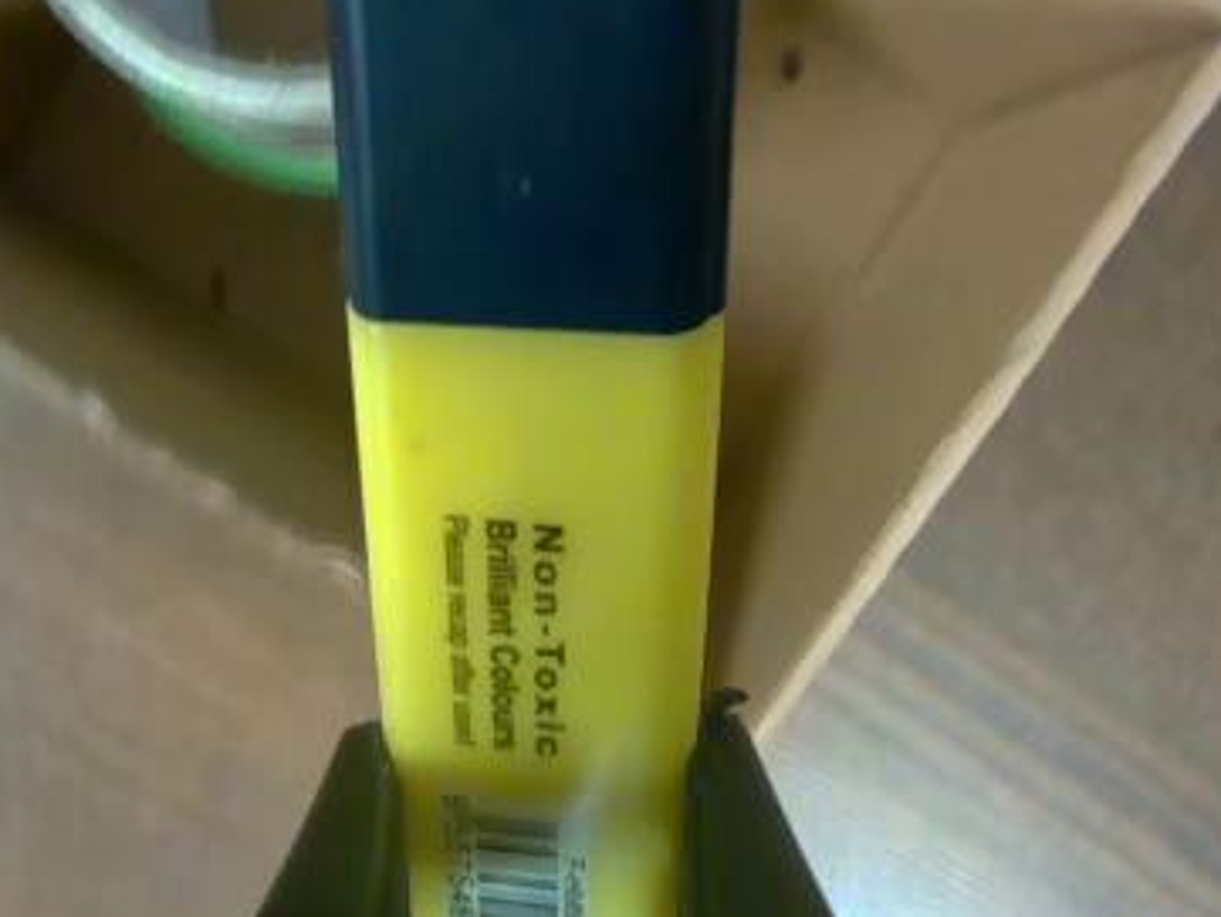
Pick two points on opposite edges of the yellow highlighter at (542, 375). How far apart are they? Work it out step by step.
True span ~ 2.3 cm
Endpoints: (356, 375), (718, 375)
Span in pixels = 718 - 356 = 362 px
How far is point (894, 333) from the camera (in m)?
0.20
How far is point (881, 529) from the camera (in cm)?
16.0
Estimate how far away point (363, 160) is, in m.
0.06
